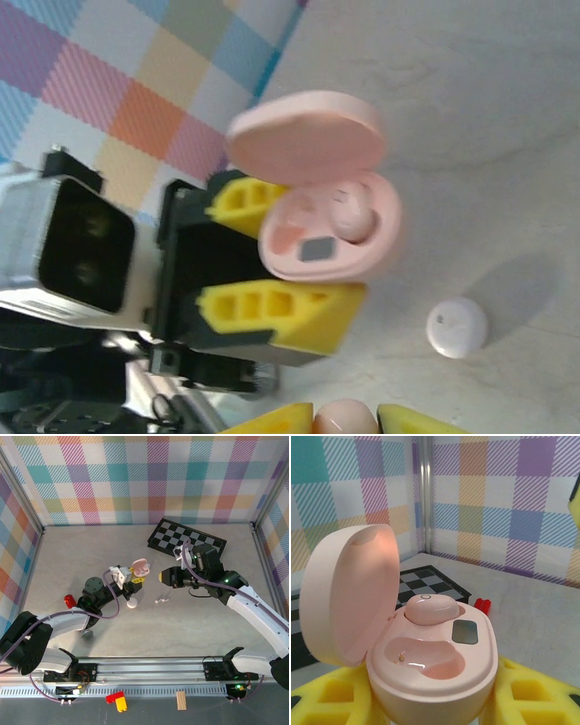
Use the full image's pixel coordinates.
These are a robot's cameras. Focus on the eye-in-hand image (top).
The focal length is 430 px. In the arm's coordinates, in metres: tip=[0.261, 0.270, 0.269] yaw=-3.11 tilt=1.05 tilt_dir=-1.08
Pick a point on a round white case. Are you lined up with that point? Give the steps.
Round white case: at (457, 328)
Going straight down, the gripper lands at: (347, 426)
Gap right in the image ≈ -0.070 m (measured in the arm's xy plane; from this camera angle, the point appears right of the landing spot)
Gap up in the image ≈ 0.090 m
Image right, in the arm's axes = (cos(yaw), sin(yaw)) = (cos(-3.11), sin(-3.11)) = (-1.000, -0.032)
Image up, in the arm's axes = (-sin(yaw), cos(yaw)) = (0.032, -1.000)
Move = gap right × image right + gap up × image up = -0.070 × (-1.000, -0.032) + 0.090 × (0.032, -1.000) = (0.073, -0.088) m
New position = tip + move = (0.261, 0.270) + (0.073, -0.088) = (0.334, 0.182) m
Distance to move = √(0.073² + (-0.088)²) = 0.114 m
Lined up (within 0.02 m)? 0.114 ≥ 0.02, so no
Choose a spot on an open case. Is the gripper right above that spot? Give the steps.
Open case: at (329, 225)
Going straight down, the gripper lands at: (347, 426)
Gap right in the image ≈ -0.025 m
Gap up in the image ≈ 0.070 m
Image right, in the arm's axes = (cos(yaw), sin(yaw)) = (cos(-3.11), sin(-3.11)) = (-1.000, -0.032)
Image up, in the arm's axes = (-sin(yaw), cos(yaw)) = (0.032, -1.000)
Move = gap right × image right + gap up × image up = -0.025 × (-1.000, -0.032) + 0.070 × (0.032, -1.000) = (0.027, -0.069) m
New position = tip + move = (0.261, 0.270) + (0.027, -0.069) = (0.288, 0.201) m
Distance to move = √(0.027² + (-0.069)²) = 0.074 m
Lined up (within 0.02 m)? 0.074 ≥ 0.02, so no
